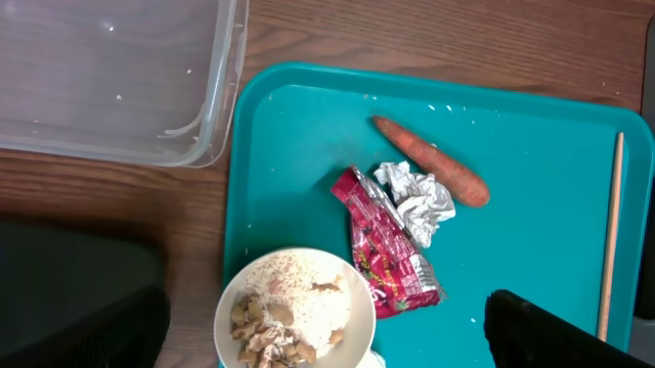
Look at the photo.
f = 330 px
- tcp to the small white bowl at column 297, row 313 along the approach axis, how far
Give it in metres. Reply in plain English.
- The small white bowl at column 297, row 313 lies ahead of the gripper tips, along the gripper axis, by 0.125 m.
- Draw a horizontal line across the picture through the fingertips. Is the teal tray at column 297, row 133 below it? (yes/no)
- No.
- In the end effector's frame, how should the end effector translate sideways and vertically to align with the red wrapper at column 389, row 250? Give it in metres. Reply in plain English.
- Aligning the claw with the red wrapper at column 389, row 250 in the gripper's frame takes 0.049 m right and 0.093 m down.
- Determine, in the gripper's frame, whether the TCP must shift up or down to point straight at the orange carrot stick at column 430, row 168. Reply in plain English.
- To aim directly at the orange carrot stick at column 430, row 168, the end effector must shift, in its own frame, down.
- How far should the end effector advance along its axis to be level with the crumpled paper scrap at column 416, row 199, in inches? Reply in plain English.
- The axial distance from the jaws to the crumpled paper scrap at column 416, row 199 is 6.3 in.
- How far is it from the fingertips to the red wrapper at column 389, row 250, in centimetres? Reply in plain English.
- The straight-line distance between the gripper tips and the red wrapper at column 389, row 250 is 18.1 cm.
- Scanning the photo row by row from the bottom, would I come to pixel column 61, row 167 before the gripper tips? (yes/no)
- No.
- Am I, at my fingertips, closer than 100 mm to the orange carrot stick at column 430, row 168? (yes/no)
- no
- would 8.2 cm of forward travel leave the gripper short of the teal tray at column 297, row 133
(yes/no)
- yes
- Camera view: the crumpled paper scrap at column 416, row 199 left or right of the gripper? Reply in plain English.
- The lateral correction needed for the crumpled paper scrap at column 416, row 199 is to the right.
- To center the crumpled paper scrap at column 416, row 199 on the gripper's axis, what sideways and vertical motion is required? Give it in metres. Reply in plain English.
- Aligning the claw with the crumpled paper scrap at column 416, row 199 in the gripper's frame takes 0.069 m right and 0.053 m down.
